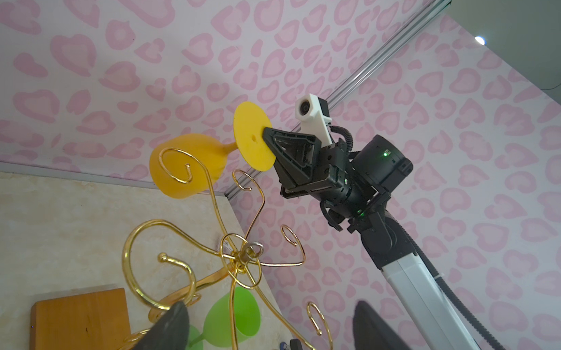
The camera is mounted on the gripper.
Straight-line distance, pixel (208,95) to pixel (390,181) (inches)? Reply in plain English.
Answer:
I'd say 17.2 inches.
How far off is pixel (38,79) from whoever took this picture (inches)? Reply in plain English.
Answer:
Estimated at 13.6 inches.
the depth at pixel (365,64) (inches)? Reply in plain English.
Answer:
Looks like 31.4 inches.
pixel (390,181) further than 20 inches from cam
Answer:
No
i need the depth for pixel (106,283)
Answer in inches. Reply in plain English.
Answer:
I'd say 15.7 inches.
